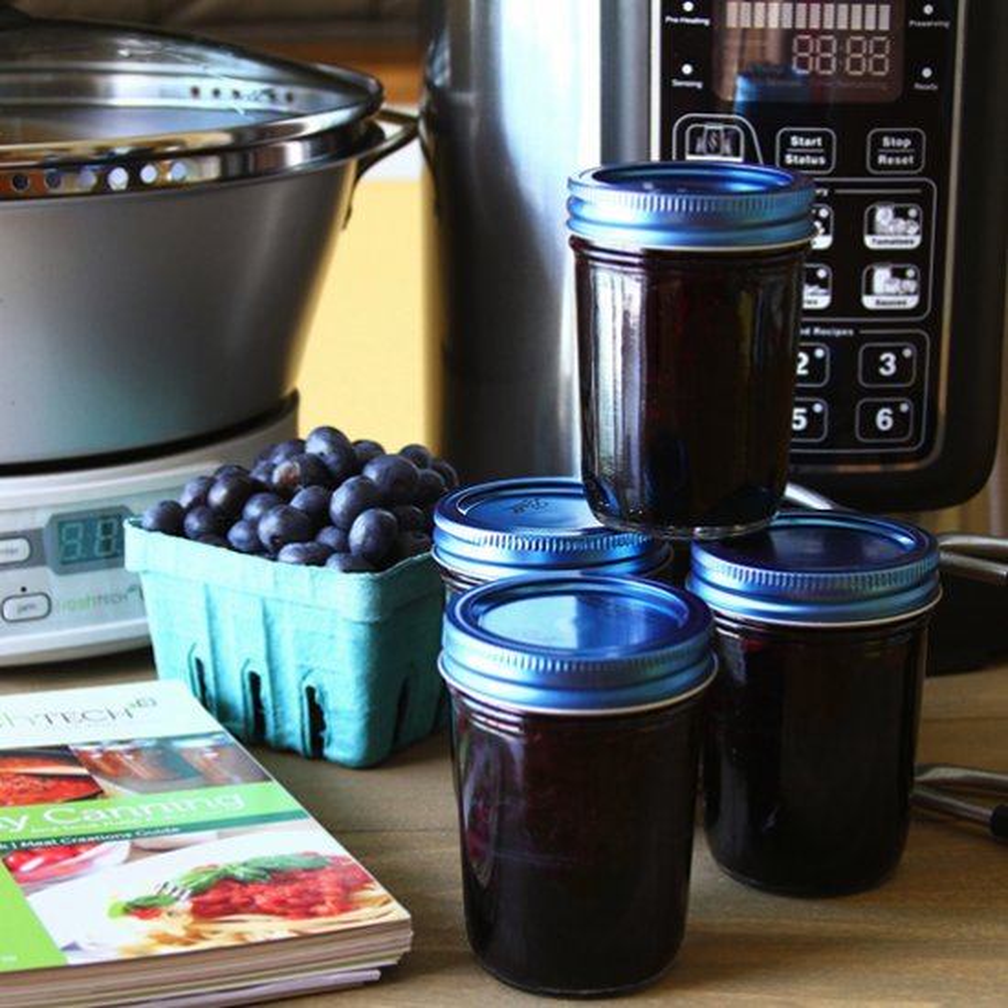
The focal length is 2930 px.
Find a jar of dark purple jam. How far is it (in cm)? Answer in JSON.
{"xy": [578, 776], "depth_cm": 77.3}
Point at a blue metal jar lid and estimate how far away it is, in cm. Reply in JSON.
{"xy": [576, 644], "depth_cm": 78.2}
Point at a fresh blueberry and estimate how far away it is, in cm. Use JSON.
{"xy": [374, 536], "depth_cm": 91.3}
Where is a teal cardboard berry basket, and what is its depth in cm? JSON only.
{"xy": [295, 647], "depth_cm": 93.0}
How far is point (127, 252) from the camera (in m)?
0.947
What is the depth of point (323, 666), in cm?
92.7
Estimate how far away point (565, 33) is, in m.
0.965
